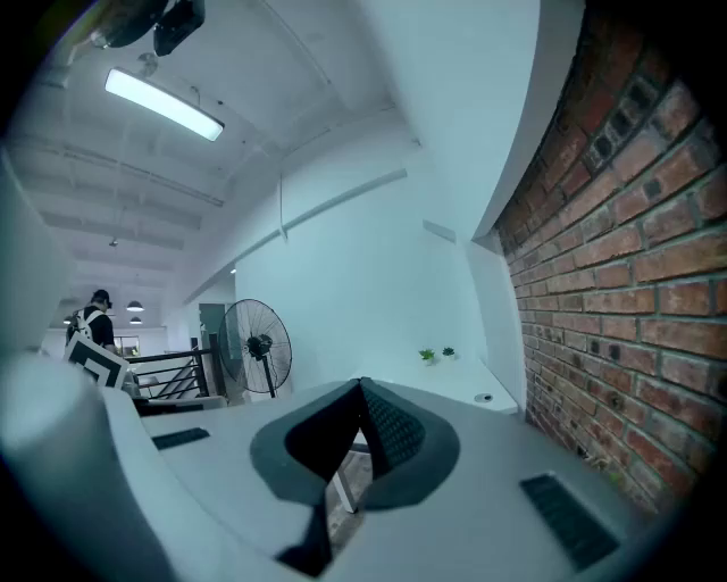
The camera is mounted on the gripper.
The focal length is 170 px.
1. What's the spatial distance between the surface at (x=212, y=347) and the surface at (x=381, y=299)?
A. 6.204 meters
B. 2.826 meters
B
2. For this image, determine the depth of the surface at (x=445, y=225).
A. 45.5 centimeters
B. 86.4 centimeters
B
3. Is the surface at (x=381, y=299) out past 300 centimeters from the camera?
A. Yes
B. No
B
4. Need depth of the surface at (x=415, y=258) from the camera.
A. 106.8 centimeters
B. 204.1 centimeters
A
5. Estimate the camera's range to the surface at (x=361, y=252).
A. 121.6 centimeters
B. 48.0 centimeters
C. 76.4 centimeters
A
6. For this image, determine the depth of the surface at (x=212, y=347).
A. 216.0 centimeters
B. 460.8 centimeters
A
